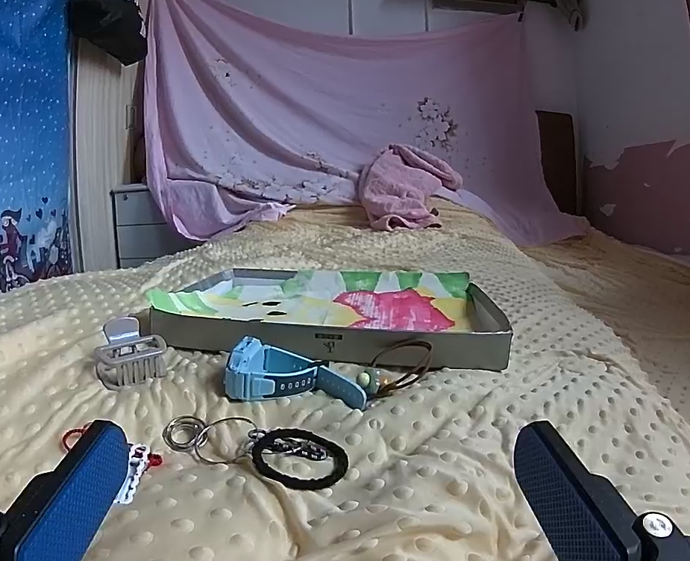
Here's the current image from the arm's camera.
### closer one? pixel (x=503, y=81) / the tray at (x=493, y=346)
The tray at (x=493, y=346)

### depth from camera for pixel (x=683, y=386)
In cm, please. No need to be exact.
Roughly 41 cm

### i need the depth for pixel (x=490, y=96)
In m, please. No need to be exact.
Roughly 1.81 m

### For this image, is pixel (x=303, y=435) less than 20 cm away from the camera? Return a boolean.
False

